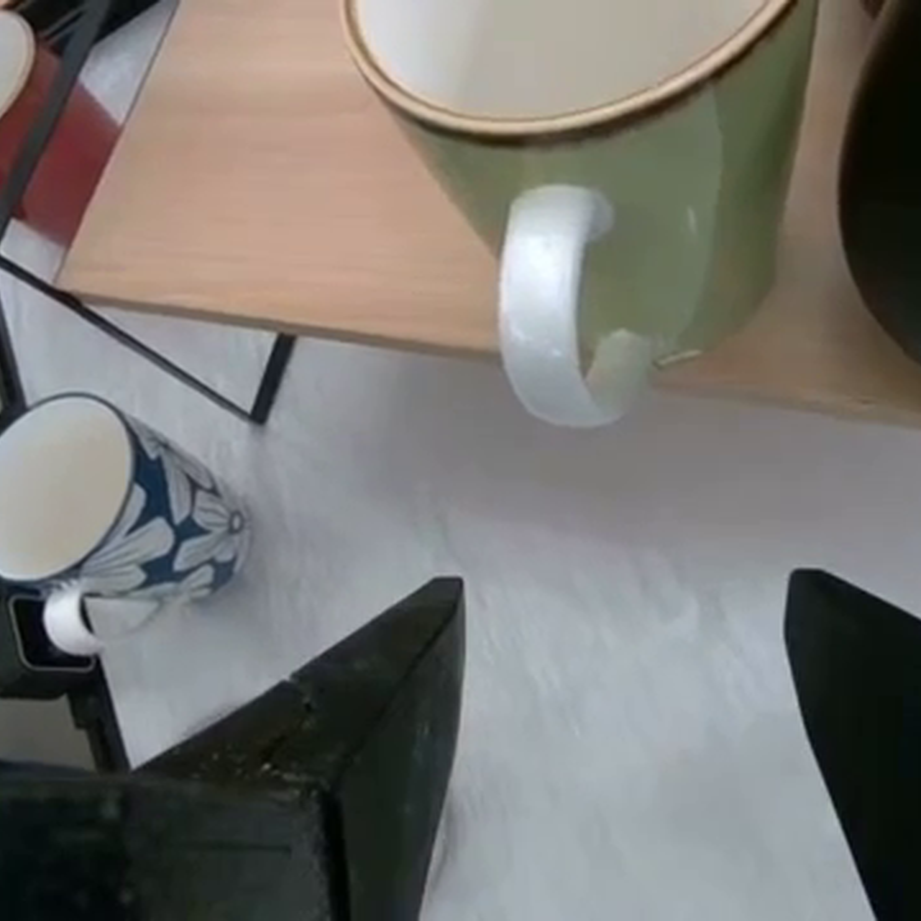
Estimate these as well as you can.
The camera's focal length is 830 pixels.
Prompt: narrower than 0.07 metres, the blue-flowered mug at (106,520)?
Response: No

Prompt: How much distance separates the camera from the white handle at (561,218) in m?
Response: 0.152 metres

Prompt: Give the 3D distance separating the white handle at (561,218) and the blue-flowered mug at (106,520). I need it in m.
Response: 0.263 metres

